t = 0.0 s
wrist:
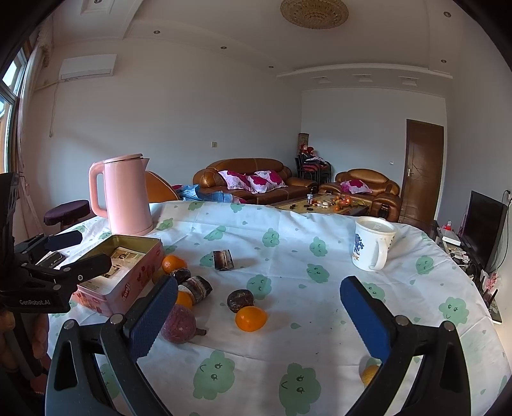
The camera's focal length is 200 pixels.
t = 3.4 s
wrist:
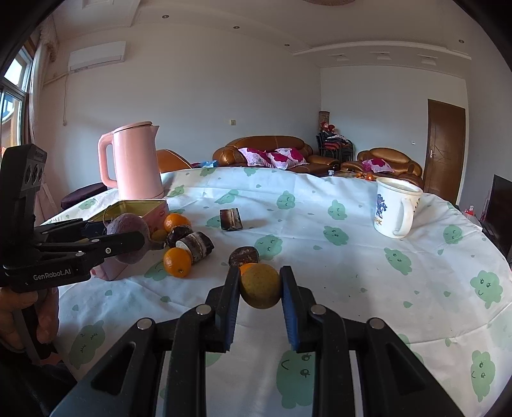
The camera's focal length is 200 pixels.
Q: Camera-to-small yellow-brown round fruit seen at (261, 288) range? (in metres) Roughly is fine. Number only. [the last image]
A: 0.1
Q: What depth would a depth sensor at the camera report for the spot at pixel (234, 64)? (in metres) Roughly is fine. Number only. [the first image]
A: 2.7
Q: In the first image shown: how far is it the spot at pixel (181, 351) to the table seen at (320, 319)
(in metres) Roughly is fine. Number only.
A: 0.2
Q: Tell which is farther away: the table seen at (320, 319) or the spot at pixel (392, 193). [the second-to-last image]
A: spot at pixel (392, 193)
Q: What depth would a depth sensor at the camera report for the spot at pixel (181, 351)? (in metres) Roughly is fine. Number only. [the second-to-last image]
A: 0.2
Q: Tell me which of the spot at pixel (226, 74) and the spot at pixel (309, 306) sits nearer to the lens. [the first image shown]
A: spot at pixel (309, 306)
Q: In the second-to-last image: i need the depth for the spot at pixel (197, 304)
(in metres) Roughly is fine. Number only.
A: 0.3
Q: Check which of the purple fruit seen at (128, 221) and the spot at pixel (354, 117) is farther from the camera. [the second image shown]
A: spot at pixel (354, 117)
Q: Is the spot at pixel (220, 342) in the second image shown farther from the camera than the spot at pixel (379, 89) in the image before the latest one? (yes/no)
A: no
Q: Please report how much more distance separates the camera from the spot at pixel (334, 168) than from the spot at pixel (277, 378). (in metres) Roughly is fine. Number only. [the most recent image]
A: 3.2
